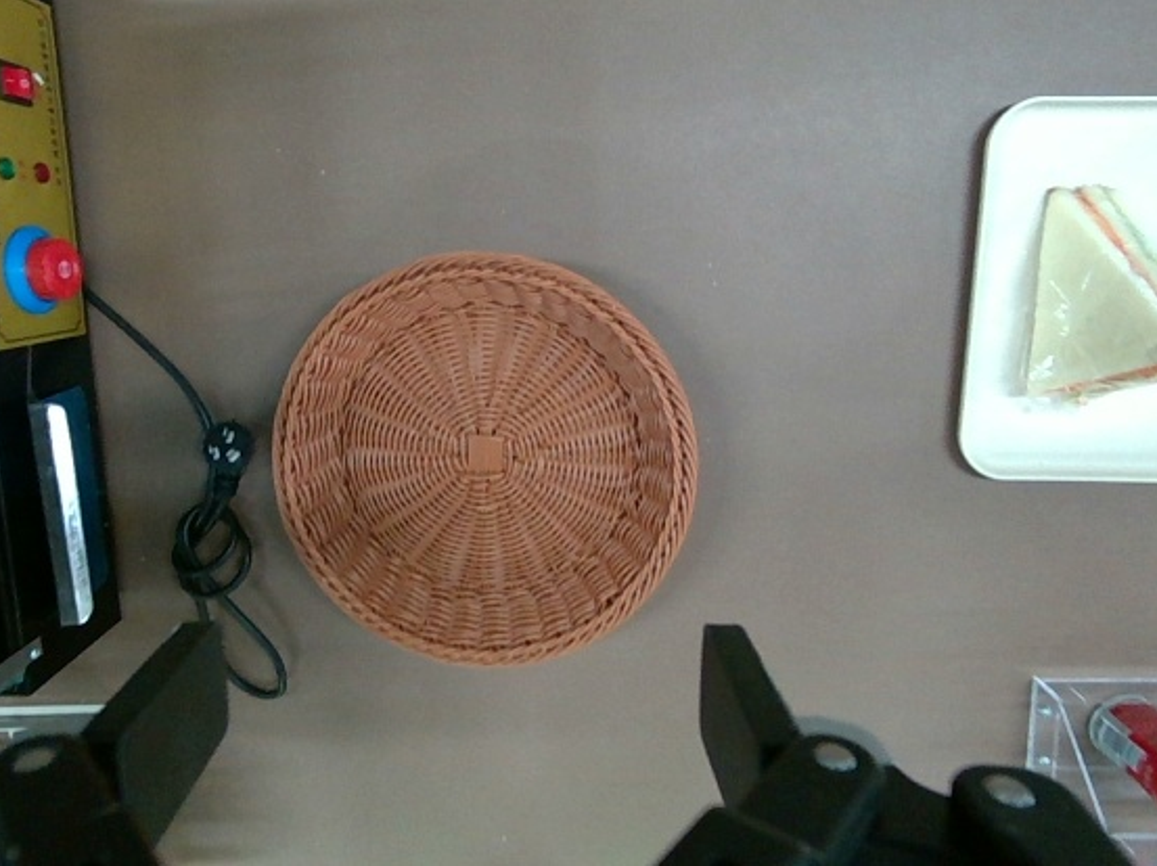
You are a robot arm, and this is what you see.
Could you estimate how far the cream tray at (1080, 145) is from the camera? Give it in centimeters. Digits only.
54.8
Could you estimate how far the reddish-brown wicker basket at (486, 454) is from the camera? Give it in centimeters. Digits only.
59.4
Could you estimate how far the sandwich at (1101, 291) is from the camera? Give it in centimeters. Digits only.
56.3
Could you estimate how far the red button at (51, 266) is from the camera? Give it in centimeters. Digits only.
53.2
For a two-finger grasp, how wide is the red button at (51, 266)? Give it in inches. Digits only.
1.4
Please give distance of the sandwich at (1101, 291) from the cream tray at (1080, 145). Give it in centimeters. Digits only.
10.2
